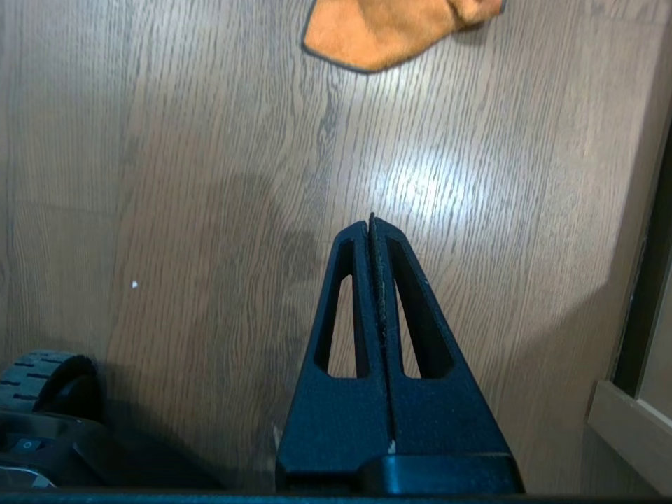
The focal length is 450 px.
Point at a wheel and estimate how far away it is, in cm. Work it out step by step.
Location: (49, 382)
Endpoints: (0, 377), (98, 387)
Size in pixels = √((98 − 0)² + (387 − 377)²) = 99 px
Actual size ≈ 10.7 cm
Depth = focal length × actual size ÷ size in pixels = 450 × 10.7 ÷ 99 = 48.6 cm
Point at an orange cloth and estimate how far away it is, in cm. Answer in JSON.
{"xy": [367, 33], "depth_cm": 50.2}
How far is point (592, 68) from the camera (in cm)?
51.3
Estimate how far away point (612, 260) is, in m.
0.54
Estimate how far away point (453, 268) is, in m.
0.54
